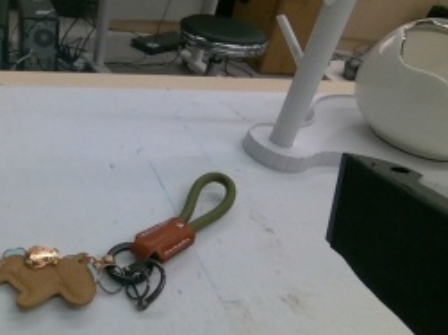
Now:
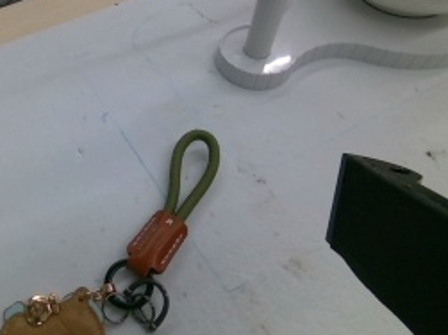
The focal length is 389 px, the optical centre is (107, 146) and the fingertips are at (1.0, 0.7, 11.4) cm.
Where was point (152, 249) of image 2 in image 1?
[159, 241]
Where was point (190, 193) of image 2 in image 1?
[202, 215]
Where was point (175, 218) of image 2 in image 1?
[186, 225]
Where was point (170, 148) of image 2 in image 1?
[191, 183]
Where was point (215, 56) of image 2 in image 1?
[243, 138]
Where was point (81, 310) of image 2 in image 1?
[78, 269]
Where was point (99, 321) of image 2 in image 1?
[93, 280]
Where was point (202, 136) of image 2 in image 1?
[222, 179]
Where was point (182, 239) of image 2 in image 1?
[188, 244]
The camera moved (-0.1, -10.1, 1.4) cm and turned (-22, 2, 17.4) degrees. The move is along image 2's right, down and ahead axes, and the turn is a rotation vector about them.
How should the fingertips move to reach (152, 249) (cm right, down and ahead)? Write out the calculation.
Match in image 1: (159, 241)
Lens distortion: small
Without the rotation = (159, 241) rotated by (22, -2, -17.4) degrees = (148, 74)
Shift in y = 74 − 249 = -175 px
Pixels from centre = 74 − 146 = -72 px
Depth = (focal length × move down − pixels from centre × move ahead) ÷ shift = (389 × (-10.1) − (-72) × 1.4) ÷ (-175) = (-3928.9 − (-100.8)) ÷ (-175) = -3828.1 ÷ (-175) = 21.9 cm
Right of the camera = (x − centre x) × depth ÷ focal length = (152 − 107) × 21.9 ÷ 389 = 2.5 cm
Down from the camera = (y − centre y) × depth ÷ focal length = (249 − 146) × 21.9 ÷ 389 = 5.8 cm
Offset = (right, down, depth) − fingertips = (2.5, 5.8, 21.9) − (1.0, 0.7, 11.4) = (1.5, 5.1, 10.5) cm
Would closing now pinch that exact spot? no
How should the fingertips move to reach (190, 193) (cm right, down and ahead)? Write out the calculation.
Match in image 1: (202, 215)
Lens distortion: small
Without the rotation = (202, 215) rotated by (22, -2, -17.4) degrees = (183, 36)
Shift in y = 36 − 193 = -157 px
Pixels from centre = 36 − 146 = -110 px
Depth = (focal length × move down − pixels from centre × move ahead) ÷ shift = (389 × (-10.1) − (-110) × 1.4) ÷ (-157) = (-3928.9 − (-154)) ÷ (-157) = -3774.9 ÷ (-157) = 24.0 cm
Right of the camera = (x − centre x) × depth ÷ focal length = (190 − 107) × 24.0 ÷ 389 = 5.1 cm
Down from the camera = (y − centre y) × depth ÷ focal length = (193 − 146) × 24.0 ÷ 389 = 2.9 cm
Offset = (right, down, depth) − fingertips = (5.1, 2.9, 24.0) − (1.0, 0.7, 11.4) = (4.1, 2.2, 12.6) cm
Would closing now pinch that exact spot? no
